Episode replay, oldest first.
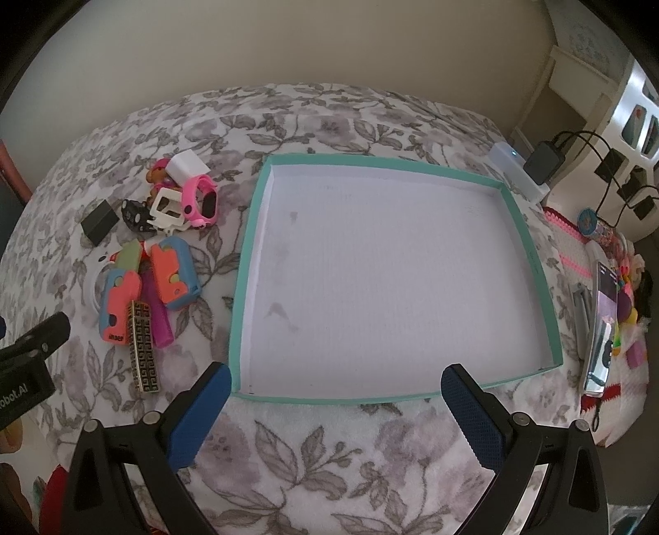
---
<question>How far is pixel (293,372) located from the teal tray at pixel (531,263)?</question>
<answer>266 millimetres.</answer>
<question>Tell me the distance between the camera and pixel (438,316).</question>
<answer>204 millimetres.</answer>
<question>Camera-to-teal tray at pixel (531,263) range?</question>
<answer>215 millimetres.</answer>
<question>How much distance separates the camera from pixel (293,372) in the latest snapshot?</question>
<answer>182 millimetres.</answer>
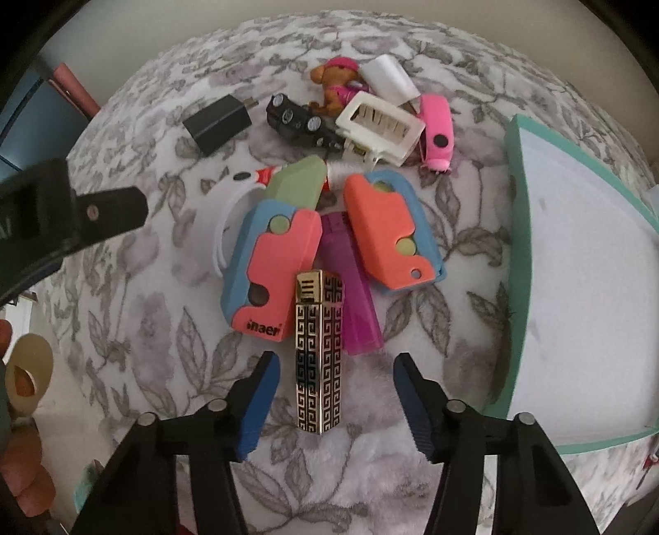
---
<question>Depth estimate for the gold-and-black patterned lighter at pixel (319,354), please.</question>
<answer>110 millimetres.</answer>
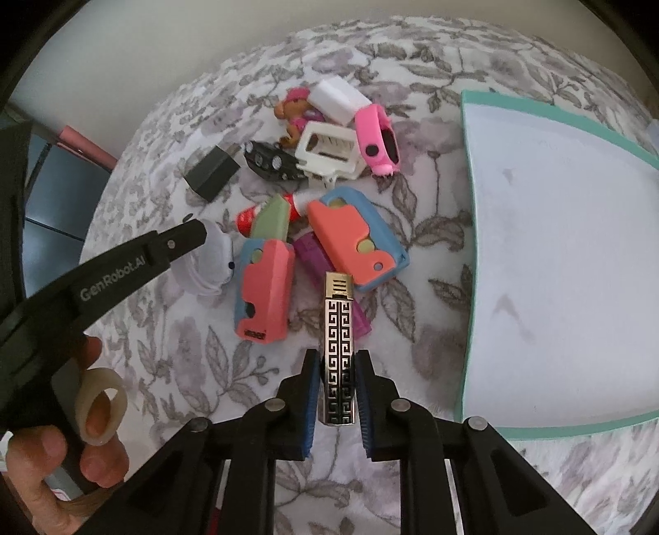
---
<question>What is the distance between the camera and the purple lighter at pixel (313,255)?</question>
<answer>169 millimetres.</answer>
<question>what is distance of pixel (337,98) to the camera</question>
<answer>157 millimetres.</answer>
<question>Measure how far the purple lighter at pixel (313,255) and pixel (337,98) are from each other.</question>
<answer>129 millimetres.</answer>
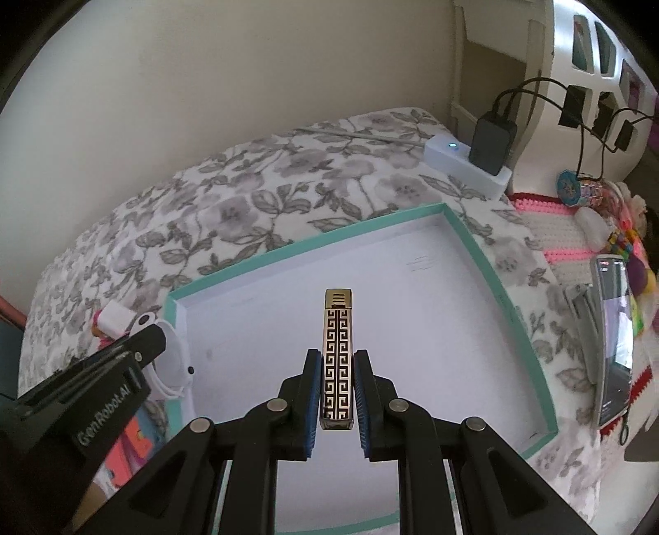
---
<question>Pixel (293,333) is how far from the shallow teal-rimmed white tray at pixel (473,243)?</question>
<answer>173 millimetres.</answer>
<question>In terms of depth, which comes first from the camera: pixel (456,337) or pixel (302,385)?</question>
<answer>Pixel (302,385).</answer>
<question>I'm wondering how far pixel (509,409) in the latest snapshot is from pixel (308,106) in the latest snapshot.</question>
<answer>527 millimetres.</answer>
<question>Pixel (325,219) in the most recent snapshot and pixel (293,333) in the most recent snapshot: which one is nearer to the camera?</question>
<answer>Pixel (293,333) in the most recent snapshot.</answer>
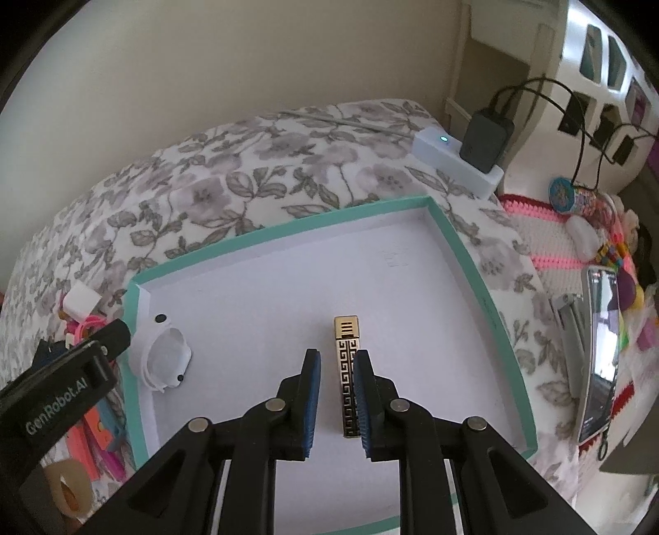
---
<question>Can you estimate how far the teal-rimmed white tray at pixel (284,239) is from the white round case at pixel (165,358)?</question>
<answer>138 millimetres.</answer>
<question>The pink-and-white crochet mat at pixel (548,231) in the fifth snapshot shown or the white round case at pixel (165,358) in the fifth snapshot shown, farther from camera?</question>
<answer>The pink-and-white crochet mat.</answer>
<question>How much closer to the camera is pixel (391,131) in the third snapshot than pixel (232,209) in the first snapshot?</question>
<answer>74 millimetres.</answer>
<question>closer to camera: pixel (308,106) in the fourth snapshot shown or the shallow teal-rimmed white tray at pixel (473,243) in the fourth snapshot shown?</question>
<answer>The shallow teal-rimmed white tray at pixel (473,243) in the fourth snapshot shown.</answer>
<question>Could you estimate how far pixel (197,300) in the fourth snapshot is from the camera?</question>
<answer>232 millimetres.</answer>
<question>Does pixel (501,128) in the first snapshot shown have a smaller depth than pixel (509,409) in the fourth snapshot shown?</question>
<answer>No.</answer>
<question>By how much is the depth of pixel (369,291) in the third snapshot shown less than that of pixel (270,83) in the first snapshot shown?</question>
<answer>222 millimetres.</answer>
